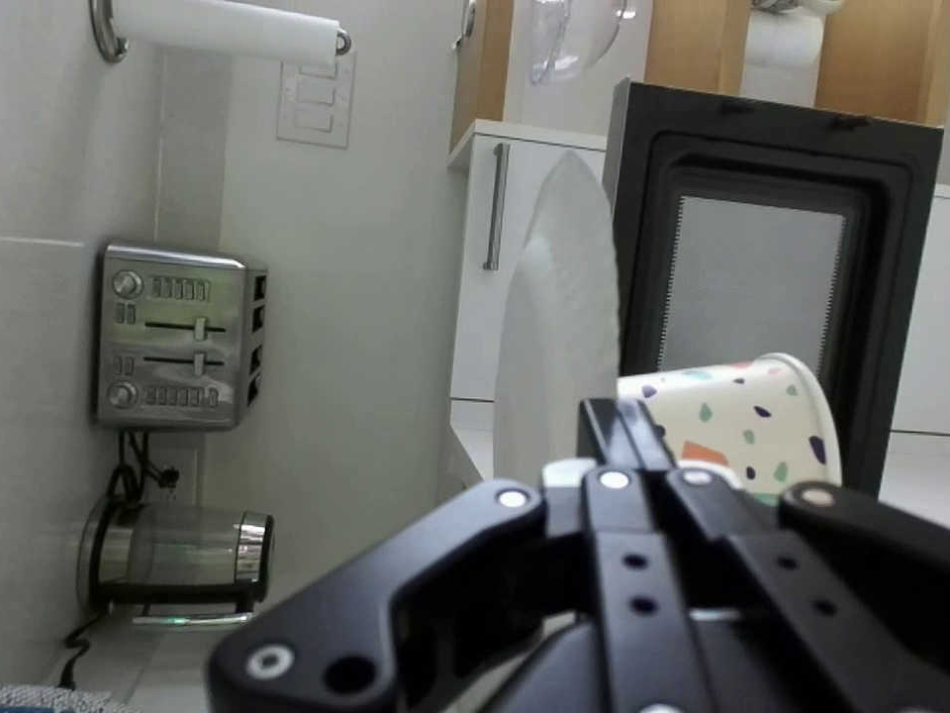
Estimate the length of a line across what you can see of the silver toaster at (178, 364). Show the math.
Actual span ≈ 24.2 cm
Opposite edges: (175, 429), (185, 251)
Span in pixels = √((185 − 175)² + (429 − 251)²) = 178 px
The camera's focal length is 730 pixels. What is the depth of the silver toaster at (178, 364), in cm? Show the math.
Distance = focal length × actual span ÷ span in pixels = 730 × 24.2 ÷ 178 = 99.2 cm
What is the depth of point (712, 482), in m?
0.126
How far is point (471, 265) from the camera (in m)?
1.006
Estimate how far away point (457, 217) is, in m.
1.318
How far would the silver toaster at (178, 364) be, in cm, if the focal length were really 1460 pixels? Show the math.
Distance = focal length × actual span ÷ span in pixels = 1460 × 24.2 ÷ 178 = 198.5 cm
